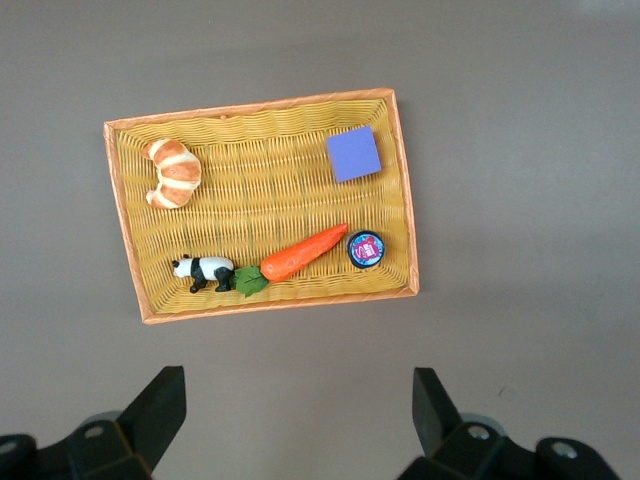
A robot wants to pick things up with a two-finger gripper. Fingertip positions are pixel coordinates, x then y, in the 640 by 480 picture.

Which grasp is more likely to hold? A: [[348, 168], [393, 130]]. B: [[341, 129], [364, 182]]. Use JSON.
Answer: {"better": "B", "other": "finger_hits_object"}

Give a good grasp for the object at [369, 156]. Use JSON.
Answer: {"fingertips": [[323, 164], [380, 148]]}

